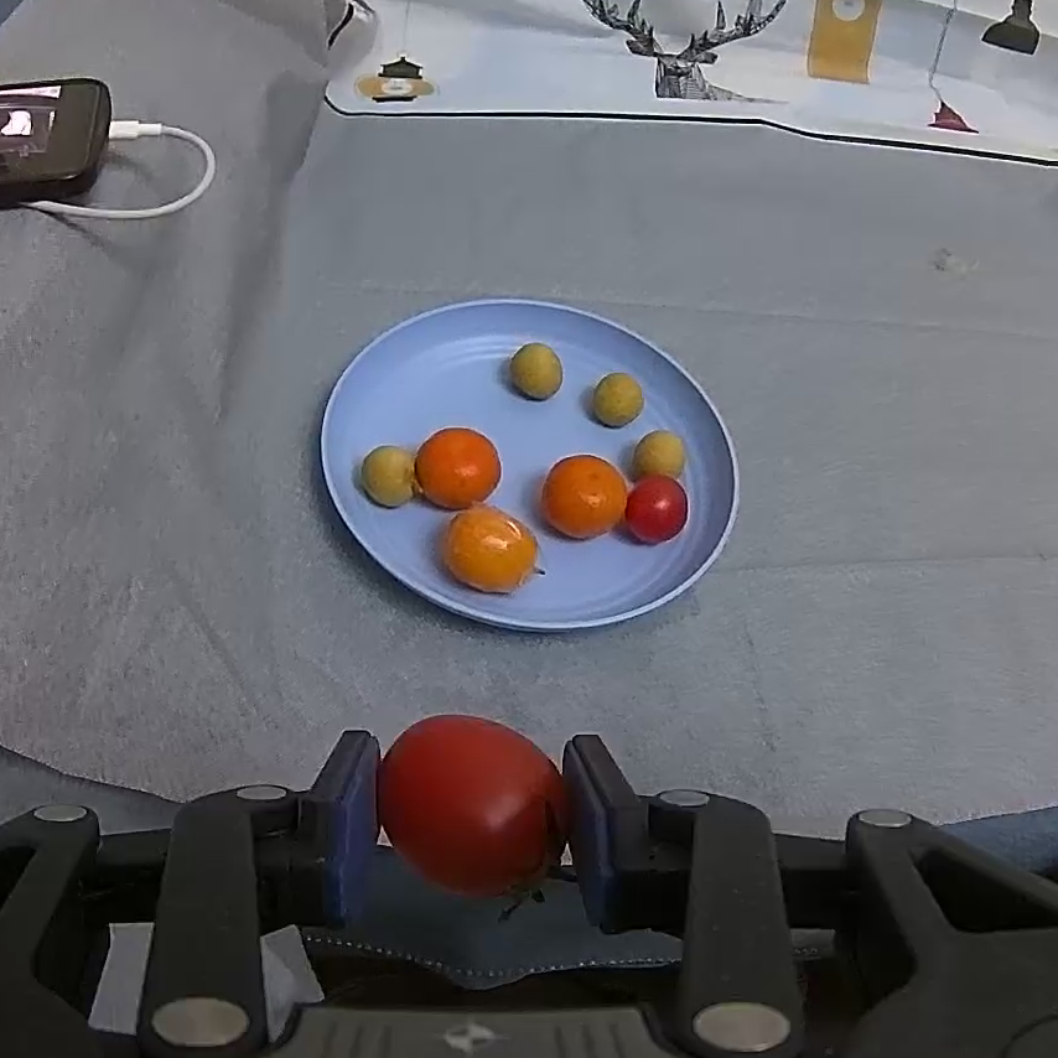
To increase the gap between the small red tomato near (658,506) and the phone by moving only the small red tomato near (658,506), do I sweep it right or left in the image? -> right
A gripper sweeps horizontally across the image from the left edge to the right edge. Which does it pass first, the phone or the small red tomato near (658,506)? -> the phone
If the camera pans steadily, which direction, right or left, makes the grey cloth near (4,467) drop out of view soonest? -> right
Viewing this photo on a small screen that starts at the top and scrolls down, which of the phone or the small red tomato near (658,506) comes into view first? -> the phone
